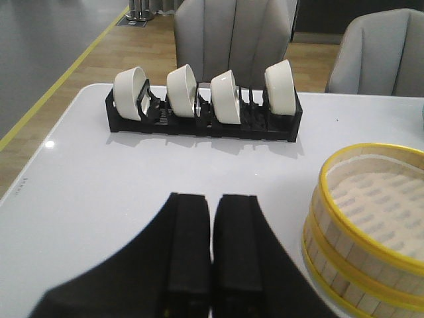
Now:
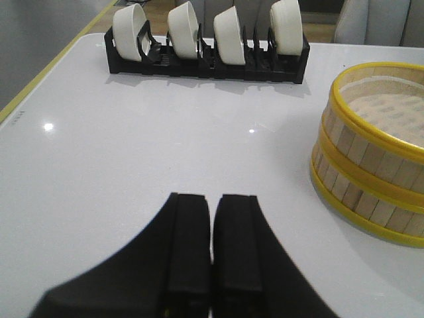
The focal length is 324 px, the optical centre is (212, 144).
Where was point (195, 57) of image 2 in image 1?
[193, 116]
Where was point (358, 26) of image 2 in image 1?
[352, 73]
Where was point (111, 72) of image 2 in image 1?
[111, 131]
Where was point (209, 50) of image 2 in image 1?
[206, 105]
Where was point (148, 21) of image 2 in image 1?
[147, 79]
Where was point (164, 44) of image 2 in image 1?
[163, 99]
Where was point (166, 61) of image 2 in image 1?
[165, 119]
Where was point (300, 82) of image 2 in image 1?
[294, 140]
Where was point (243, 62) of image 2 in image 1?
[238, 122]
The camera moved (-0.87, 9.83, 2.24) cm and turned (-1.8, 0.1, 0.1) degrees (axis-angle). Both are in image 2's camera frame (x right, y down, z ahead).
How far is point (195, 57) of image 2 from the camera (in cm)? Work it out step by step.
Same point in image 1: (193, 116)
Lens distortion: small
With the camera's turn undone = (193, 116) rotated by (1.8, -0.1, -0.1) degrees = (192, 106)
Parallax in y = 106 - 57 = 49 px
Pixels from centre = 106 - 144 = -38 px
Depth = (focal length * move down - pixels from centre * move ahead) / parallax = (324 * 9.83 - (-38) * 2.24) / 49 = (3184.92 - (-85.12)) / 49 = 3270.04 / 49 = 66.7 cm
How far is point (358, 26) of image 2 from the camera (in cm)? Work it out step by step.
Same point in image 1: (352, 73)
Lens distortion: small
With the camera's turn undone = (352, 73) rotated by (1.8, -0.1, -0.1) degrees = (352, 62)
Parallax in y = 62 - 26 = 36 px
Pixels from centre = 62 - 144 = -82 px
Depth = (focal length * move down - pixels from centre * move ahead) / parallax = (324 * 9.83 - (-82) * 2.24) / 36 = (3184.92 - (-183.68)) / 36 = 3368.6 / 36 = 93.6 cm
